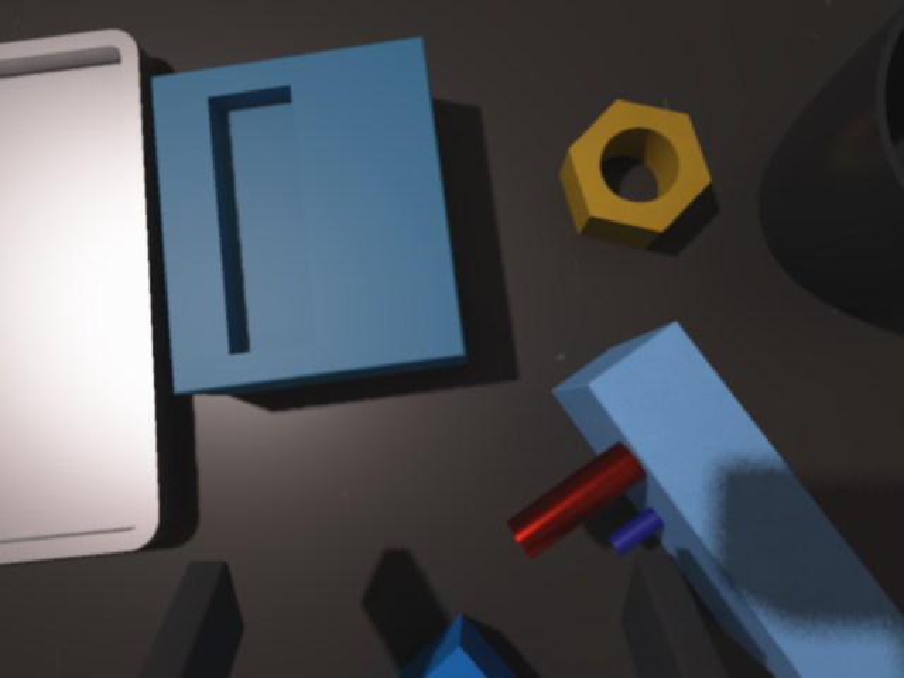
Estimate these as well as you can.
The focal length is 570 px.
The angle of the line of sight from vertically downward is 7°.
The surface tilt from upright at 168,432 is 0°.
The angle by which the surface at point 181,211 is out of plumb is 90°.
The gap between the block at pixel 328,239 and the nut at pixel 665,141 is 0.040 meters.
